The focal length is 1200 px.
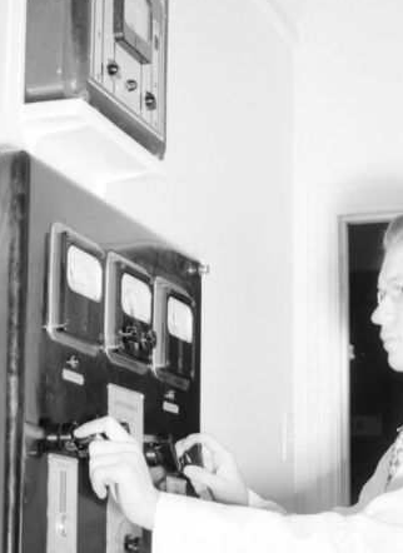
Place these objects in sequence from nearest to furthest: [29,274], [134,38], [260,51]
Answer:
1. [29,274]
2. [134,38]
3. [260,51]

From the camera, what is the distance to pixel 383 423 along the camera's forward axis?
441 cm

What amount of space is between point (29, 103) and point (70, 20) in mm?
149

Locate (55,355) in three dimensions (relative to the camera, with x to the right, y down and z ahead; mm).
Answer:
(-220, 120, 1803)

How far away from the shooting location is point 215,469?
90.7 inches

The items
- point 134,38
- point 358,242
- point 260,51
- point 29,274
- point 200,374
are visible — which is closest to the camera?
point 29,274

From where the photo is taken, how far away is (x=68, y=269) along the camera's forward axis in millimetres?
1843

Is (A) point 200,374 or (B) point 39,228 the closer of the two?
(B) point 39,228

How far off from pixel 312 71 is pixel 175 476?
5.76ft

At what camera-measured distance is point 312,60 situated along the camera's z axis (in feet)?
11.8

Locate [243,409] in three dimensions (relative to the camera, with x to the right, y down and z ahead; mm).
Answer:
(105, 333, 2995)

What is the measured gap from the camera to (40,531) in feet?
5.65

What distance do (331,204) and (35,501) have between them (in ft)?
6.45

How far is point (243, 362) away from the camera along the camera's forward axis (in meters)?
3.01

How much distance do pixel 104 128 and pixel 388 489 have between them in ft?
2.60

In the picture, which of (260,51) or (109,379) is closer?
(109,379)

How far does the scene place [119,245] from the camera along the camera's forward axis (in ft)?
6.75

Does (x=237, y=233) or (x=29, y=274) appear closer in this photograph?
(x=29, y=274)

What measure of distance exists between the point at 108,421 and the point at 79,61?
592mm

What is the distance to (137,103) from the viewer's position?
7.07 ft

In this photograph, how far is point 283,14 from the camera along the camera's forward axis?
11.4 feet

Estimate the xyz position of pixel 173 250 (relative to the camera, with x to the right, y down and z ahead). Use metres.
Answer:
(-0.05, -0.05, 2.31)

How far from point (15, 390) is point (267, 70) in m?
1.85
